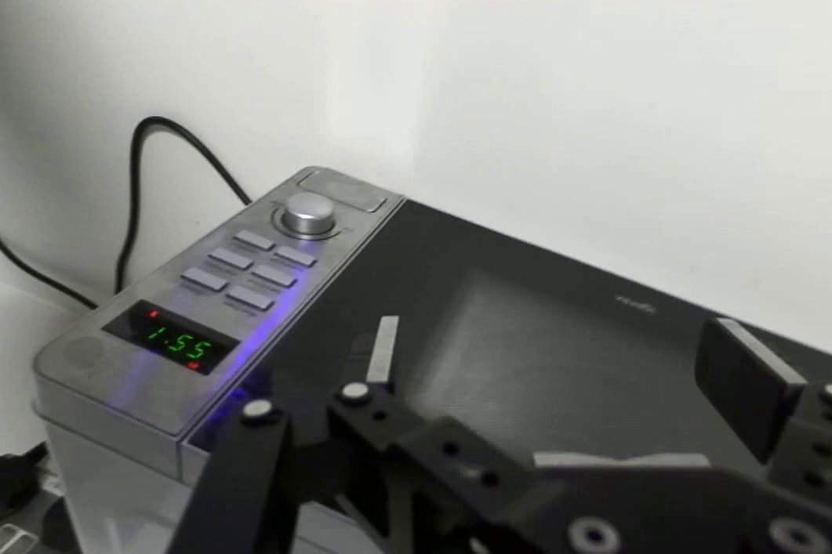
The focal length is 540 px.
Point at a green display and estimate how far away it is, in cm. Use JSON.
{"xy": [173, 334], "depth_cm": 24.9}
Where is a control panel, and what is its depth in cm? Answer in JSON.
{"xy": [240, 263], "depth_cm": 29.8}
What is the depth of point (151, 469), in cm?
22.5
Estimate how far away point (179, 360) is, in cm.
24.0
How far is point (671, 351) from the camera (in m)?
0.332
